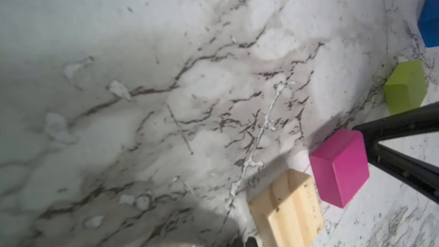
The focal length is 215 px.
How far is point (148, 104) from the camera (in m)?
0.07
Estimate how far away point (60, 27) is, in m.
0.06
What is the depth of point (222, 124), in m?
0.09
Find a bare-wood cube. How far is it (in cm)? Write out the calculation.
Position in the image: (286, 216)
Endpoints: (267, 187), (312, 243)
Size in pixels = √((312 − 267)² + (243 − 187)²) = 72 px
Real size ≈ 3.3 cm
Depth = focal length × real size ÷ size in pixels = 215 × 3.3 ÷ 72 = 9.9 cm
